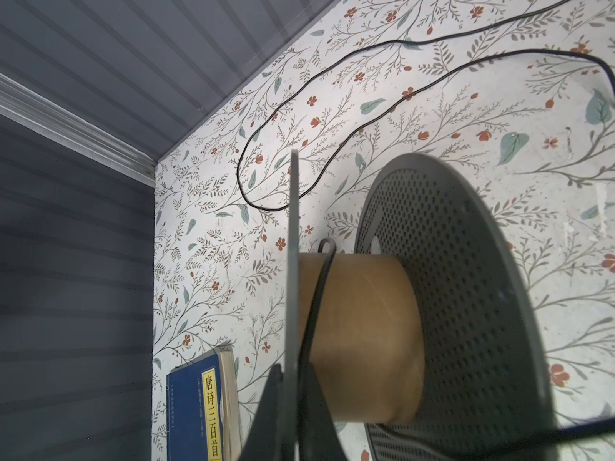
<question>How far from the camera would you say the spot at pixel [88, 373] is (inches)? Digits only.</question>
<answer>14.8</answer>
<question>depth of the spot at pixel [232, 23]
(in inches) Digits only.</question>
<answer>17.7</answer>
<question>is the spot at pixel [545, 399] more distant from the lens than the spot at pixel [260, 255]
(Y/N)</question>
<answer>N</answer>
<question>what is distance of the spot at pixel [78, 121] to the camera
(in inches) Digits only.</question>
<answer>19.5</answer>
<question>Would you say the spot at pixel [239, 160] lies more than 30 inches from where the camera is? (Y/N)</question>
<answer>N</answer>
